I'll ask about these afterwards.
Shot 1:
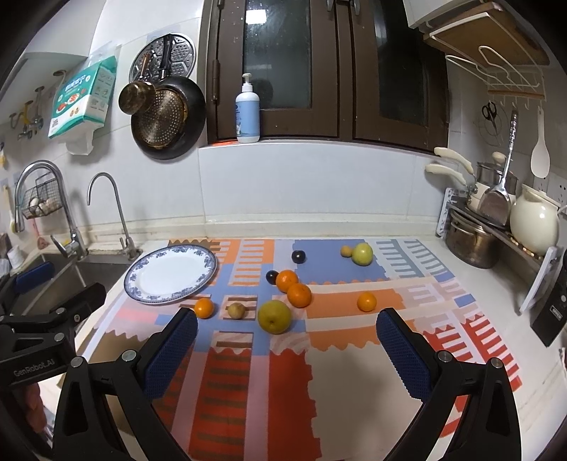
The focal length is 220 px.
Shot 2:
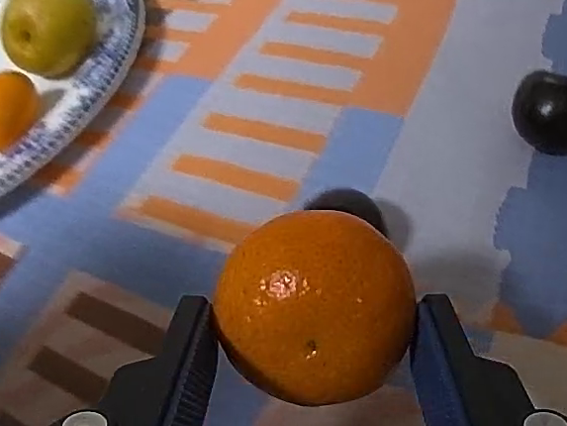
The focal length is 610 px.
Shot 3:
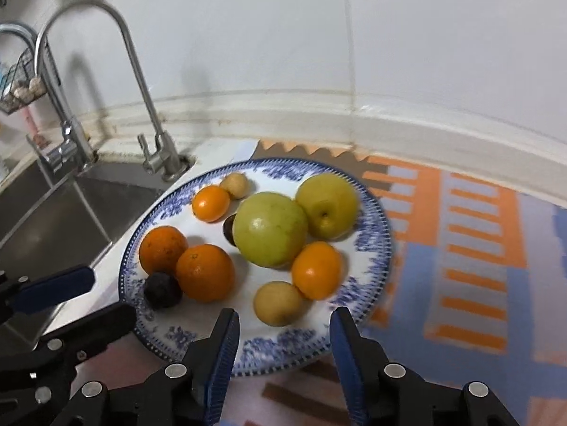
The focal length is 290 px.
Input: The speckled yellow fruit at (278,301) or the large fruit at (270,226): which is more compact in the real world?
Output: The speckled yellow fruit.
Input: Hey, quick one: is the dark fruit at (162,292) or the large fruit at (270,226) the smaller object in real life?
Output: The dark fruit.
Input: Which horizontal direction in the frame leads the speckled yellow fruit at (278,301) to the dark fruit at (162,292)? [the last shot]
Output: Left.
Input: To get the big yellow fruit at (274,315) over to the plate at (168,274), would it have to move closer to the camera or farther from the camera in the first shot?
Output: Farther.
